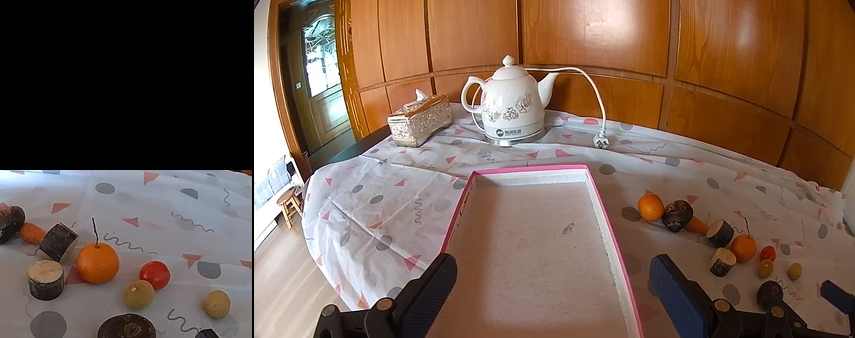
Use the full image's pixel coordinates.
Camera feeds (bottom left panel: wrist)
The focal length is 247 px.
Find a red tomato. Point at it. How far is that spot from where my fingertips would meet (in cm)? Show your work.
Where the fingertips would meet: at (93, 325), depth ≈ 12.9 cm
Red tomato: at (155, 275), depth ≈ 22.7 cm
Ahead = object depth − fingertip depth = 22.7 − 12.9 = 9.8 cm
Right of the fingertips ≈ 5.9 cm
Down from the fingertips ≈ -2.0 cm
Straight-line distance = √(ahead² + right² + down²) = √(9.8² + 5.9² + (-2.0)²) = 11.6 cm
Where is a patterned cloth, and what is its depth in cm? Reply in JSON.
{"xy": [238, 234], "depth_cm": 30.6}
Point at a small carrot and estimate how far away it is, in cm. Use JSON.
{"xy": [32, 233], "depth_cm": 27.0}
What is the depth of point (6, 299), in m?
0.22
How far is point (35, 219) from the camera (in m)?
0.32
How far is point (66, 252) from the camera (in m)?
0.25
